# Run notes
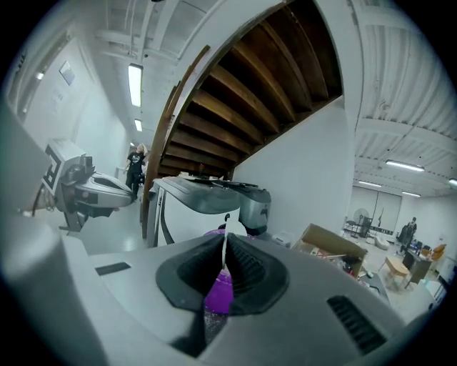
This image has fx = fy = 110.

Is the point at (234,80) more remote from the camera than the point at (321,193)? nope
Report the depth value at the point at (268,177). Depth: 1.60 m.
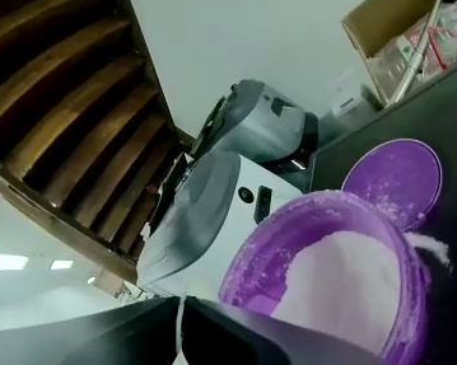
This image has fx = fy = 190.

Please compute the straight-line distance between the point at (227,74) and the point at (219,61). Roughly 0.11 m in a straight line.
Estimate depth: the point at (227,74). Maybe 1.34 m.
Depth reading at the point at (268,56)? Roughly 1.20 m from the viewpoint.
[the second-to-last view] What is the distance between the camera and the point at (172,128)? Approximately 1.03 m.
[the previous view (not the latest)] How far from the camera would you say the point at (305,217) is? 1.22 m.
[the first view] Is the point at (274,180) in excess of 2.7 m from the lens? nope
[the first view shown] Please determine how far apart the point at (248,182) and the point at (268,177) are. It comes to 0.36 m.
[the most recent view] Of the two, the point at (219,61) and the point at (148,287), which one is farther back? the point at (219,61)
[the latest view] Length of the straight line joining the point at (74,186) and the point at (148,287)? Estimated: 0.79 m.
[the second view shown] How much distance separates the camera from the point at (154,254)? I'd estimate 0.51 m.
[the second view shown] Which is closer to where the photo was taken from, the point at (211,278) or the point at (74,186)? The point at (211,278).
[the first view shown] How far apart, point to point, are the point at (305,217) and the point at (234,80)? It comes to 1.75 m.
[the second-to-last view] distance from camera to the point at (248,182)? It's roughly 1.82 m from the lens.
